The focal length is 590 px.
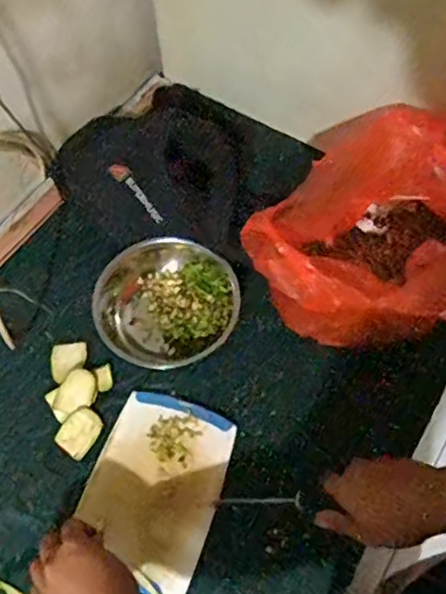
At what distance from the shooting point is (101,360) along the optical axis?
29.86 inches

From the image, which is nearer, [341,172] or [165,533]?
[165,533]

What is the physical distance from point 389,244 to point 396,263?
27 millimetres

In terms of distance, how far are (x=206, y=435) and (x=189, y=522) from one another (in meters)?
0.096

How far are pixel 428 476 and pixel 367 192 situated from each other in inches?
14.97

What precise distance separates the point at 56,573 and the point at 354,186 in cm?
56.6

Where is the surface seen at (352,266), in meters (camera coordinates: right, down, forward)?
(0.138, -0.032, 0.626)

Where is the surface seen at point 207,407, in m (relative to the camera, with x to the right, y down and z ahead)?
(-0.018, 0.133, 0.721)

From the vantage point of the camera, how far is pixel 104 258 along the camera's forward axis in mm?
794

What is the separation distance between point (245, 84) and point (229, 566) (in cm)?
70.8

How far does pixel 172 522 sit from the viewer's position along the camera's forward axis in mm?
670

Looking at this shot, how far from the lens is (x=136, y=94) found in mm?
985

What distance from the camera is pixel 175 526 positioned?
0.669 metres

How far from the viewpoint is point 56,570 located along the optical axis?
21.96 inches

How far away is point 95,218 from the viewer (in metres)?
0.786

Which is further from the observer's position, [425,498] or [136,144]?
[136,144]

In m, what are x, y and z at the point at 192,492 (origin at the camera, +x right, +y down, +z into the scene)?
(-0.035, 0.223, 0.683)

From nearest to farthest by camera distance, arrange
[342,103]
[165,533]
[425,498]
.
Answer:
1. [425,498]
2. [165,533]
3. [342,103]

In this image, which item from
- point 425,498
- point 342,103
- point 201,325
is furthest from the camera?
point 342,103

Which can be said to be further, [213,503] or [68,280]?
[68,280]

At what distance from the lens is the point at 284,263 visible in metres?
0.585

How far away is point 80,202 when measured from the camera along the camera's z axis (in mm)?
780

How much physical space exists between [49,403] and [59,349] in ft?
0.235
